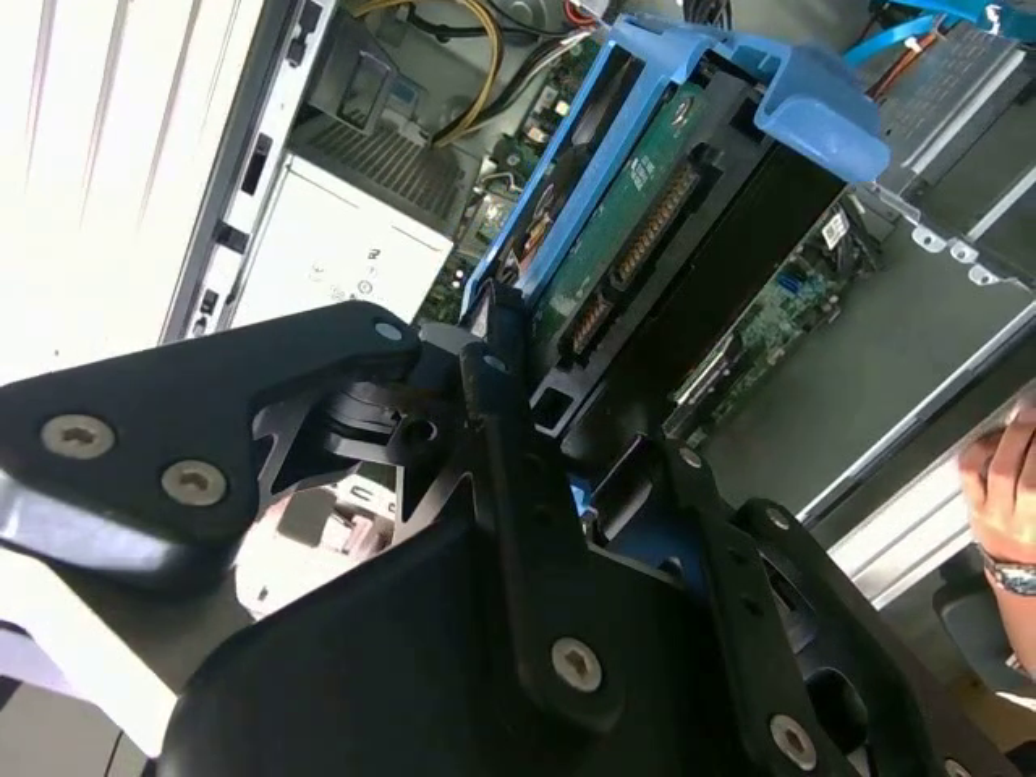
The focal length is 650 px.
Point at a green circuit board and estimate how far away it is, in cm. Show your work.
Position in the image: (627, 222)
Edges: (539, 363), (704, 100)
Apparent size = √((704 - 539)² + (363 - 100)²) = 310 px
Actual size ≈ 5.9 cm
Distance = focal length · actual size / apparent size = 650 · 5.9 / 310 = 12.4 cm
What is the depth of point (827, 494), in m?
0.34
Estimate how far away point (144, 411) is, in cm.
7.3
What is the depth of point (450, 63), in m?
0.38
